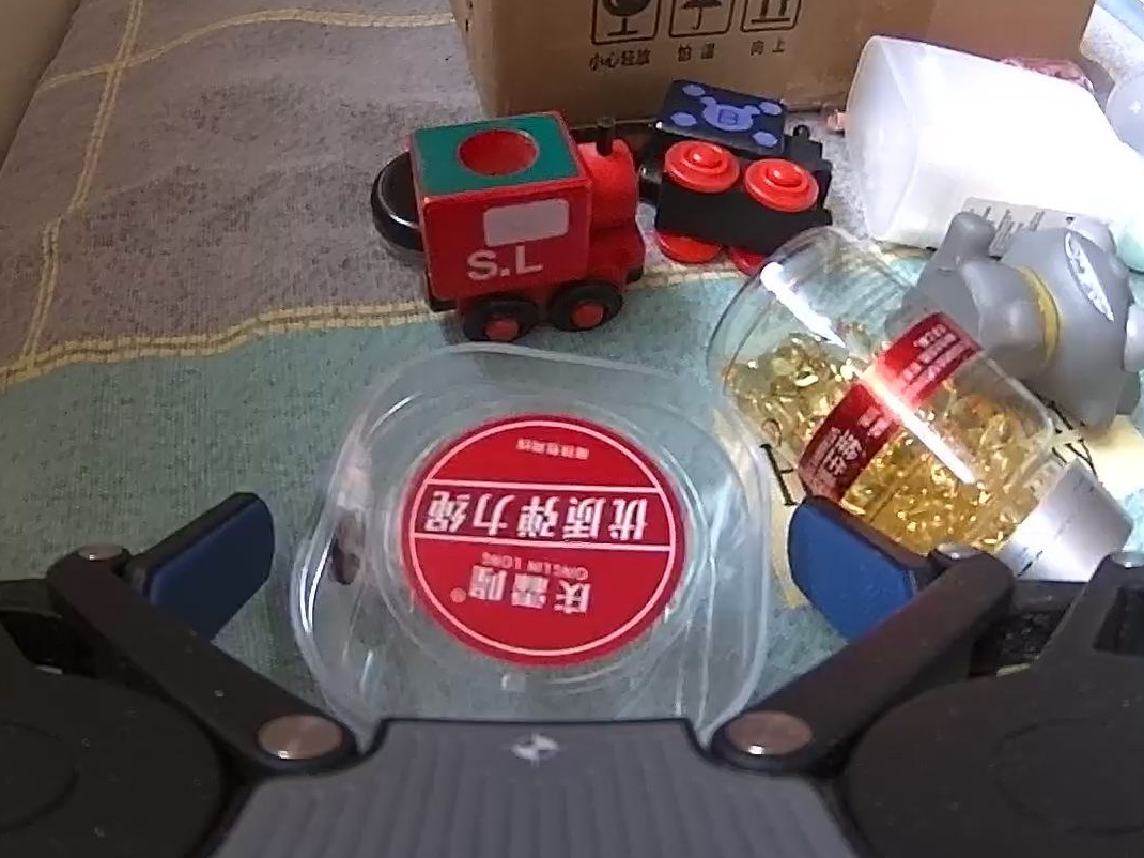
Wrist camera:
After spinning the image half a turn, is the grey toy on the left-hand side? Answer: yes
Which is nearer to bumping into the top border of the picture: the grey toy or the white bottle at pixel (944, 127)? Answer: the white bottle
If each half of the frame held a separate inventory, which half's inventory, left or right, would be missing the grey toy? Answer: left
